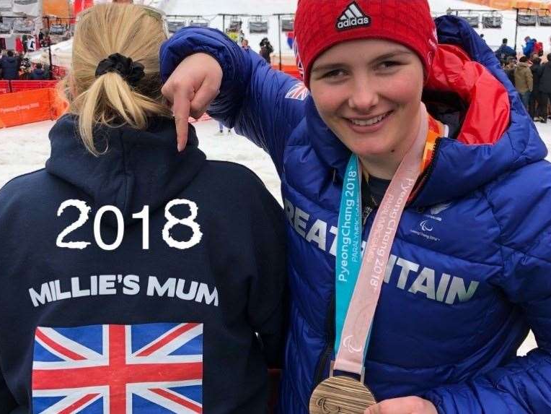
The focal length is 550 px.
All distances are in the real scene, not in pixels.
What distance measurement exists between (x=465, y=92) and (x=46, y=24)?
2427 cm

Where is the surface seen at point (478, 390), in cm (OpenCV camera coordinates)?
(46, 42, 126)

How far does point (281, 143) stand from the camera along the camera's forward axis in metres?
1.77

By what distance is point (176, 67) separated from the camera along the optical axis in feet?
4.58

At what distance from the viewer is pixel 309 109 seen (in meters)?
1.43

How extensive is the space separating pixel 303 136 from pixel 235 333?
1.85ft

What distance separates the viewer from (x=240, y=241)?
124 cm

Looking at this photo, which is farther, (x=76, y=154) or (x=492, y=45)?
(x=492, y=45)

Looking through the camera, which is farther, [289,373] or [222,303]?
[289,373]

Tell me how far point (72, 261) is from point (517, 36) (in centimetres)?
2170

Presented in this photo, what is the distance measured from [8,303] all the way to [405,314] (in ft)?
2.92

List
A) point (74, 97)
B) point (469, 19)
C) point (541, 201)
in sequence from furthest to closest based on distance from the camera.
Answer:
point (469, 19) > point (74, 97) > point (541, 201)

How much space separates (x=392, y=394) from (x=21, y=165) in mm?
8099

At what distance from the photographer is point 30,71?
1472 cm

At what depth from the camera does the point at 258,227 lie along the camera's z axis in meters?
1.30

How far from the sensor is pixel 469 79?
1.35 meters

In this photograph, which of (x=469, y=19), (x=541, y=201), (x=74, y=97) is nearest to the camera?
(x=541, y=201)

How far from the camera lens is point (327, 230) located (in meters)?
1.36

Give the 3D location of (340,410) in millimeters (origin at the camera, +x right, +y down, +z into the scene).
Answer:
(148, 467, 1273)

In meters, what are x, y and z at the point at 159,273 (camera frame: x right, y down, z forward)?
(-0.25, 0.14, 1.18)

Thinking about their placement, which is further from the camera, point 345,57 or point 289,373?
point 289,373

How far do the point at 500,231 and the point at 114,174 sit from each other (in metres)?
0.82

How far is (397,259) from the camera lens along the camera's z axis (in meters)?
1.27
